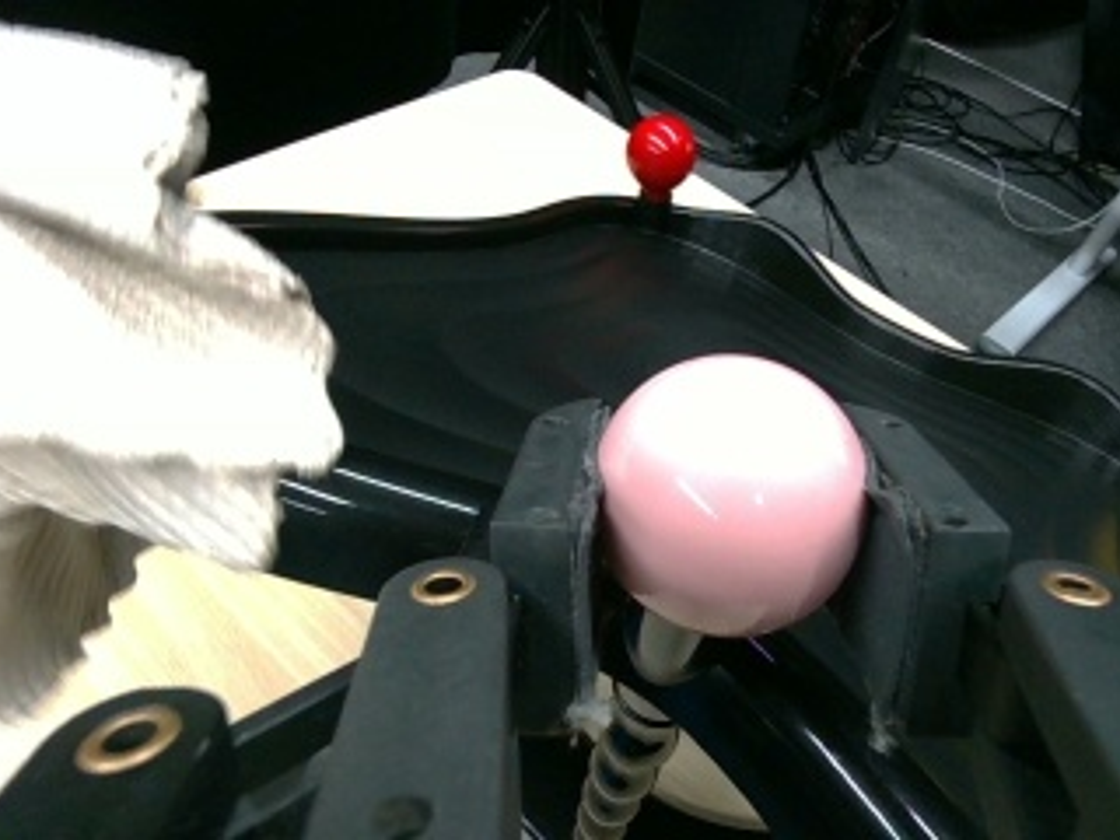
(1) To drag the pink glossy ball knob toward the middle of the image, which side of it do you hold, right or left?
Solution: left
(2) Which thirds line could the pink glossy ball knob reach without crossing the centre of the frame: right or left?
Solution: right
